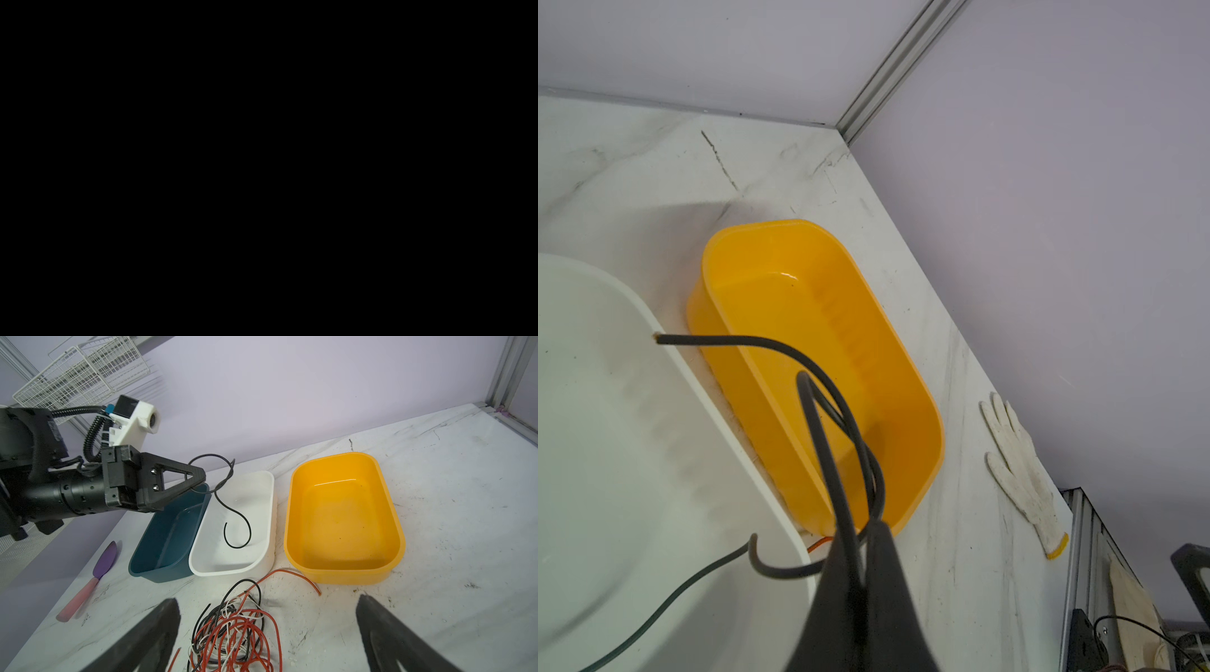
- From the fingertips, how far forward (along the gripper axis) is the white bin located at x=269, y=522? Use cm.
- 22.5 cm.
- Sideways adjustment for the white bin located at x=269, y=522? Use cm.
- Right by 1.0 cm.
